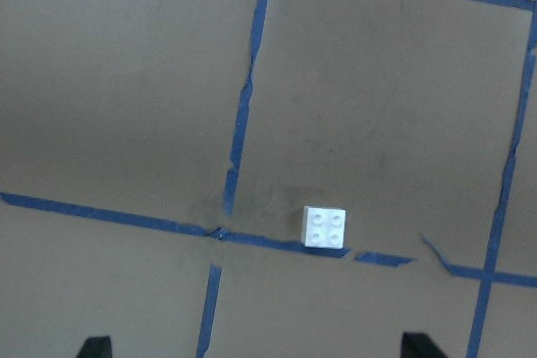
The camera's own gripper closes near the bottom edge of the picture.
How far to the left or right of where the gripper is pointing is the block? Use a full sentence.
=> Relative to the jaws, the side-to-side position of the block is 7.5 cm right.
